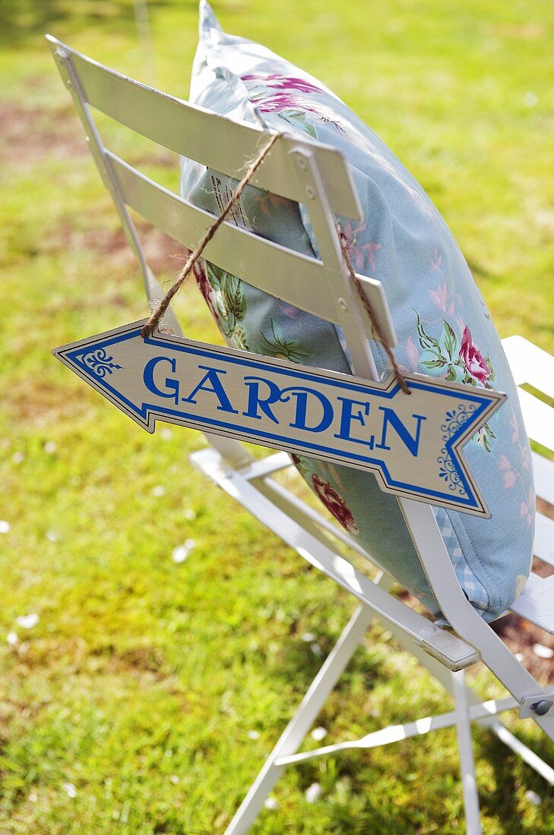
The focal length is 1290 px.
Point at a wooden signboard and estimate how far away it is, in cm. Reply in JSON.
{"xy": [296, 410], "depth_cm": 102.3}
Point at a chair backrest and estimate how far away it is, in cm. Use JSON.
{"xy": [229, 156], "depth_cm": 97.0}
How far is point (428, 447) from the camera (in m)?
1.00
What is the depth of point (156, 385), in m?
1.05
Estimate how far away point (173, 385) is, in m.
1.05
